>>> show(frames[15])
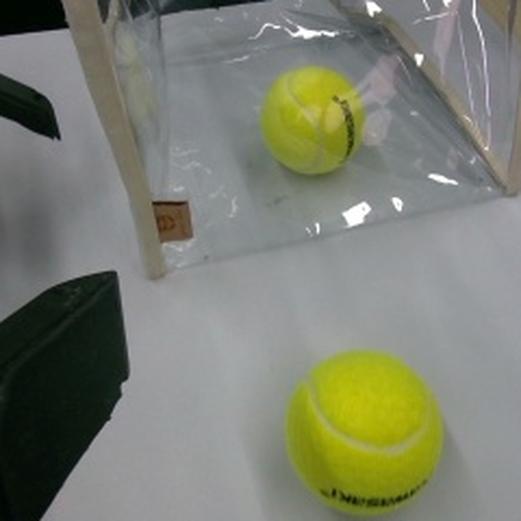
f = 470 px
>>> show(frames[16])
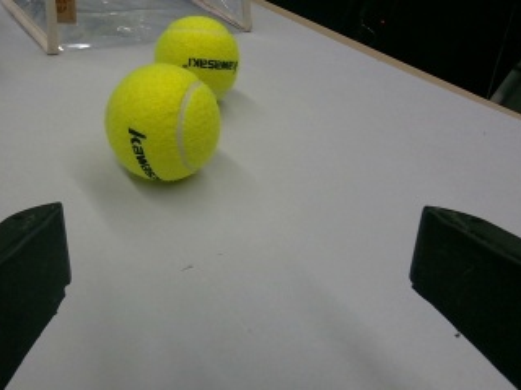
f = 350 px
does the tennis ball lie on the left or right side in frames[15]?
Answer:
right
